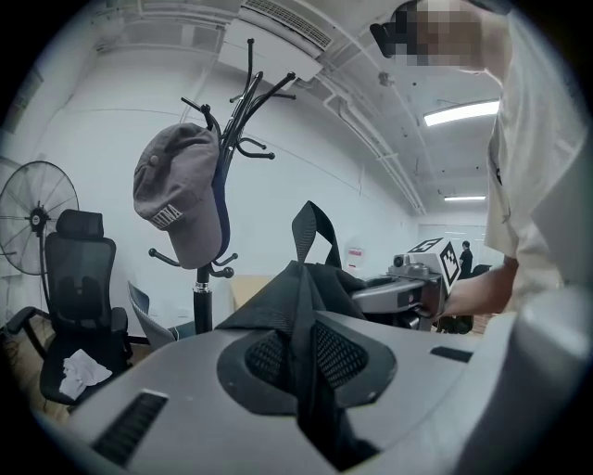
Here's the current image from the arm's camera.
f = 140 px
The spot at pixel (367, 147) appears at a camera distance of 7.8 ft.
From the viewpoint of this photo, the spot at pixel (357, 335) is 0.2 ft away.
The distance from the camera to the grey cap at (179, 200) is 0.5 ft.
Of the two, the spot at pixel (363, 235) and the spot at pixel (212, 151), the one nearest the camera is the spot at pixel (212, 151).
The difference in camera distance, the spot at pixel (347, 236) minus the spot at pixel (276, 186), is 2.3 ft.
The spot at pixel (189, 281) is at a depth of 3.3 ft.
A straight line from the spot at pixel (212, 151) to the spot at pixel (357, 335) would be 1.0 ft long.
